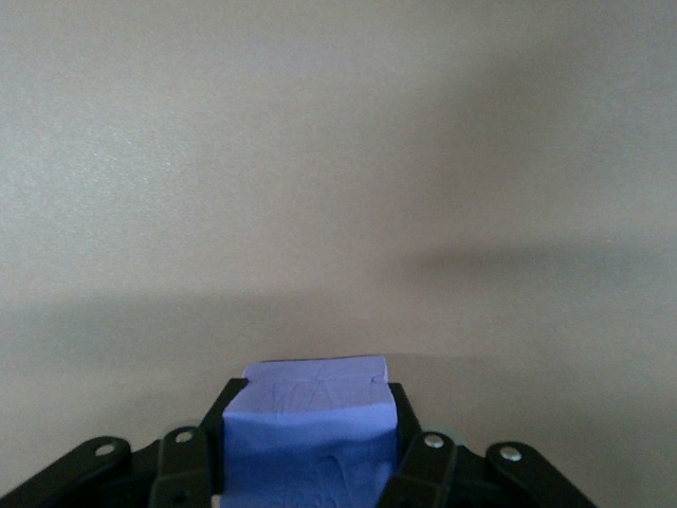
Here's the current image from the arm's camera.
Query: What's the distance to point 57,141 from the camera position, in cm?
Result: 17.3 centimetres
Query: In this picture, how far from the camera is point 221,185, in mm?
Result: 175 millimetres
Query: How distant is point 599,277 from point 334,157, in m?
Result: 0.128 metres
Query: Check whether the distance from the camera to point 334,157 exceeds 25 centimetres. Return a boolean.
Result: false
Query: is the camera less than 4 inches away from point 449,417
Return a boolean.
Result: false
